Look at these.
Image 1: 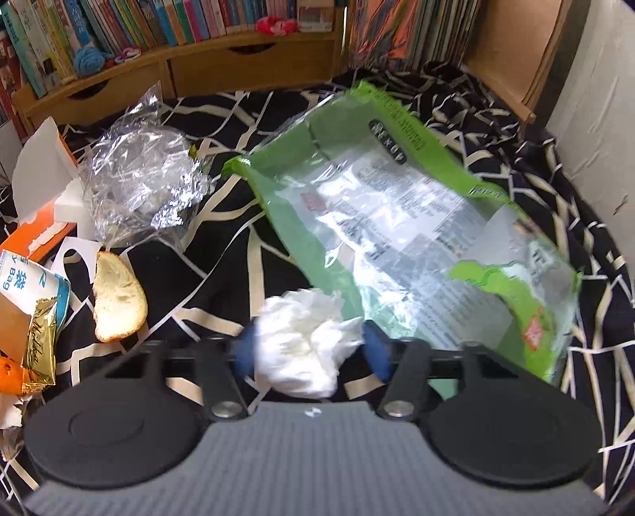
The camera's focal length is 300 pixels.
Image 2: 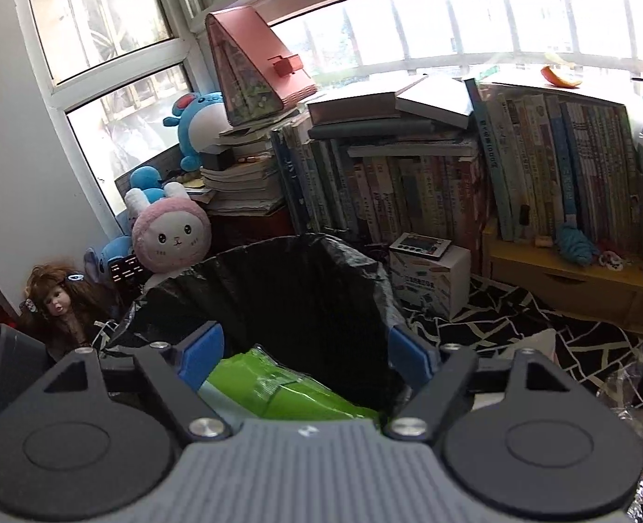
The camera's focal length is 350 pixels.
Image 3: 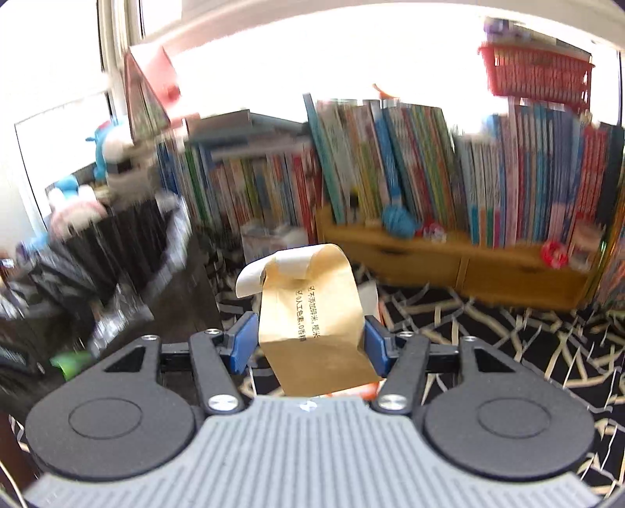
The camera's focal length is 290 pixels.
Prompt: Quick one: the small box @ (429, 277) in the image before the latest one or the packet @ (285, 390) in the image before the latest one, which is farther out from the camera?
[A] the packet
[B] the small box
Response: [B]

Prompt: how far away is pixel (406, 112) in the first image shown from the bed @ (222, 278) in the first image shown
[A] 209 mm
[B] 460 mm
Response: [A]

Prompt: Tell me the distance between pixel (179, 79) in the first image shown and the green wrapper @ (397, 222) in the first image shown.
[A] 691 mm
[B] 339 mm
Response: [B]

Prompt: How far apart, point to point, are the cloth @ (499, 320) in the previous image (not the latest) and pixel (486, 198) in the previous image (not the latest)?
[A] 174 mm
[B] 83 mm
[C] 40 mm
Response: [A]

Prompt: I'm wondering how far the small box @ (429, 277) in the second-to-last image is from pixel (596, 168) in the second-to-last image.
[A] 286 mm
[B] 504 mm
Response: [A]

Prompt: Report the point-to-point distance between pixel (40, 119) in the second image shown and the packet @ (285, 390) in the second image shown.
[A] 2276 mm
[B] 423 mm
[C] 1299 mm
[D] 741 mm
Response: [D]

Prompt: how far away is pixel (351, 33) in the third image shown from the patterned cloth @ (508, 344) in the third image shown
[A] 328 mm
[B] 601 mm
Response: [B]

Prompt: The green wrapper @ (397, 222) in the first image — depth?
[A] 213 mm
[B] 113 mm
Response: [A]

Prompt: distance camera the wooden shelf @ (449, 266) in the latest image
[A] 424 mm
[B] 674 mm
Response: [A]

